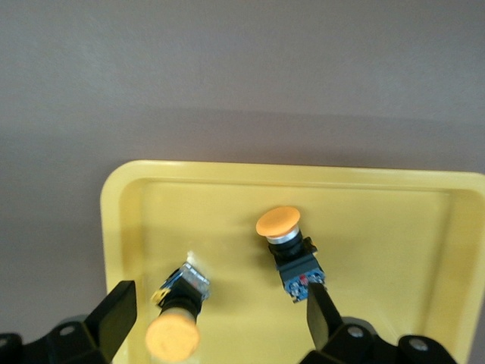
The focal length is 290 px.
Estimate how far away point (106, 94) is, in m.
0.240
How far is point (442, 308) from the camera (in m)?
0.285
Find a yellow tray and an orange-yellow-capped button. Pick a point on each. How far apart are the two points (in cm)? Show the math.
Yellow tray: at (398, 236), depth ≈ 27.6 cm
Orange-yellow-capped button: at (278, 221), depth ≈ 25.3 cm
Gap across the image ≈ 11.8 cm
Depth gap = 27.6 − 25.3 = 2.3 cm
Distance = √(gap across the image² + depth gap²) = √(11.8² + 2.3²) = 12.0 cm
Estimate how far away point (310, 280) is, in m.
0.245
